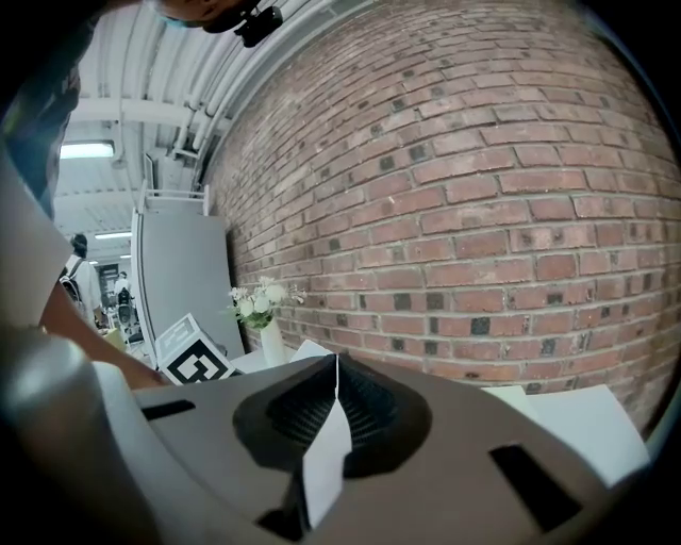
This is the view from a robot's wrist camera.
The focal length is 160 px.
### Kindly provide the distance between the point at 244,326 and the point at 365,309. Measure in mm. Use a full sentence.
The straight-line distance between the point at 244,326 and the point at 365,309 is 907 mm.

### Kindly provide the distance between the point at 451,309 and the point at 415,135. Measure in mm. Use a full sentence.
The straight-line distance between the point at 451,309 and the point at 415,135 is 418 mm.

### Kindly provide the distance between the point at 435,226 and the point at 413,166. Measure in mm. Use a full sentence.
The straight-line distance between the point at 435,226 and the point at 413,166 is 153 mm.

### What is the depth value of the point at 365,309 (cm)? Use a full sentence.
The distance between the lens and the point at 365,309 is 43.7 cm.

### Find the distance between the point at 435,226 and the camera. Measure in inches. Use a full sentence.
From the viewpoint of this photo, the point at 435,226 is 12.3 in away.

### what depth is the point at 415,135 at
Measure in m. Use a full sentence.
The point at 415,135 appears at a camera distance of 0.296 m.

